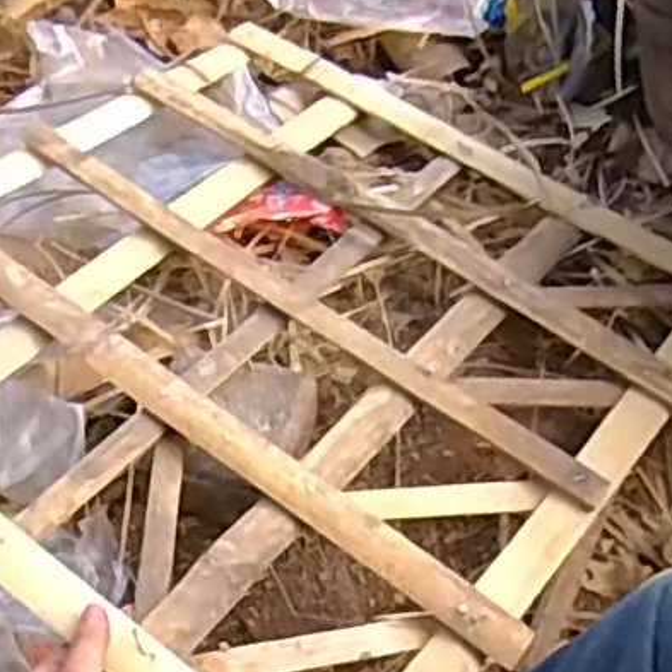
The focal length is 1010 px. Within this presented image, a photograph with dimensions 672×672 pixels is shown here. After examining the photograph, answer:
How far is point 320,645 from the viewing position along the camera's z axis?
0.56 metres

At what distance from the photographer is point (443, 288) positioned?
0.80 meters

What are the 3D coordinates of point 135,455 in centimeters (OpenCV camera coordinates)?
(-12.3, 7.5, 61.5)

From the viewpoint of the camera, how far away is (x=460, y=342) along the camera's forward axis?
0.70m

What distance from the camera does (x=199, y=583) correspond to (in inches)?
22.26

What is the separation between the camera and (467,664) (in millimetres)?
559

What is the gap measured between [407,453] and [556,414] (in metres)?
0.11

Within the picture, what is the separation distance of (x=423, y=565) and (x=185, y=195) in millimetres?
374

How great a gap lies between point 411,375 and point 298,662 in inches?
8.09

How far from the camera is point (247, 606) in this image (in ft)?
2.12

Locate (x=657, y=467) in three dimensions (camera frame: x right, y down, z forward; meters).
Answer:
(0.223, 0.094, 0.708)

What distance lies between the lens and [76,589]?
0.54 meters

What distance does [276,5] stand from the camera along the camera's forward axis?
3.249ft

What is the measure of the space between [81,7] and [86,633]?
0.69 meters

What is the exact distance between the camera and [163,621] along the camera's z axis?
1.795ft

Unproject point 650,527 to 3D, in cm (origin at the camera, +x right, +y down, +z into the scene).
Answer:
(21.3, 13.2, 68.5)

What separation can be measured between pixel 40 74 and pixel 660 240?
560mm
